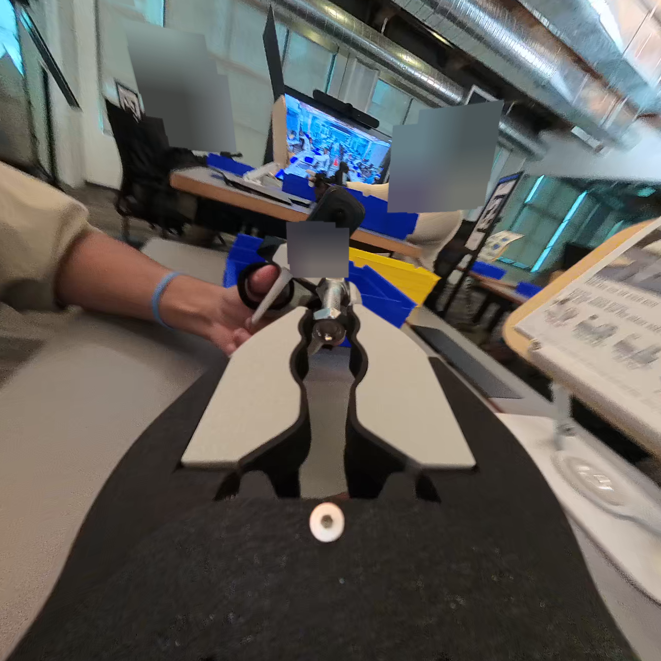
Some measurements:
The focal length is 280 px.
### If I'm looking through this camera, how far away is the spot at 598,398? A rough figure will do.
approx. 27 cm

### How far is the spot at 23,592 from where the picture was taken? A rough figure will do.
approx. 14 cm

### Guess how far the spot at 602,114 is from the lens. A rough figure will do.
approx. 356 cm

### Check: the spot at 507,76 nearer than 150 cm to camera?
nope

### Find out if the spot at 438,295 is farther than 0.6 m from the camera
yep

